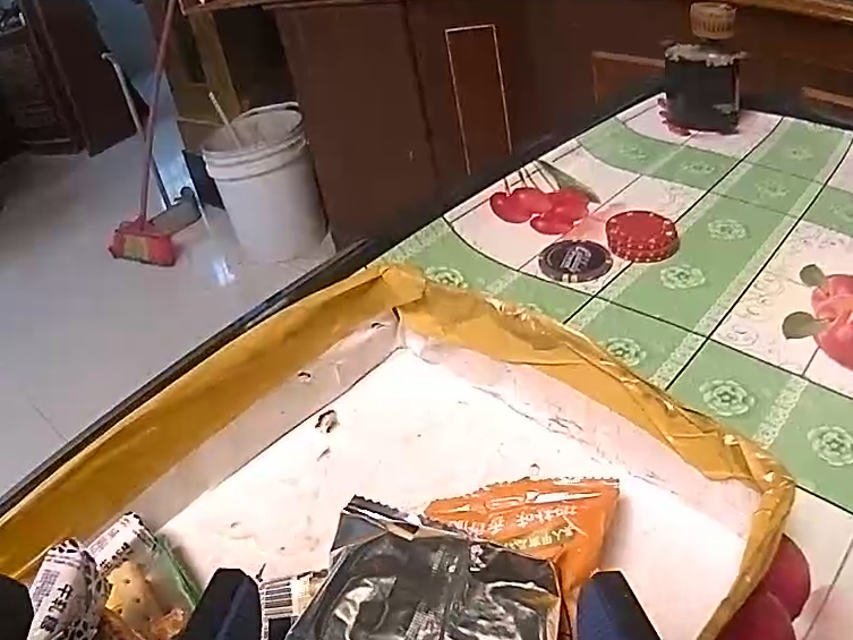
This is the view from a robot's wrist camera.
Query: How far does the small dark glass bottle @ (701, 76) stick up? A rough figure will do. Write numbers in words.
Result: eighty-one millimetres
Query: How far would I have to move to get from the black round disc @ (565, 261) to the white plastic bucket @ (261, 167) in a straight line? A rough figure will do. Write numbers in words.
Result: one thousand five hundred seventy-two millimetres
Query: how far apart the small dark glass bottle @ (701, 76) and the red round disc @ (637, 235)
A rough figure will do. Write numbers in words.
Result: one hundred eighty-eight millimetres
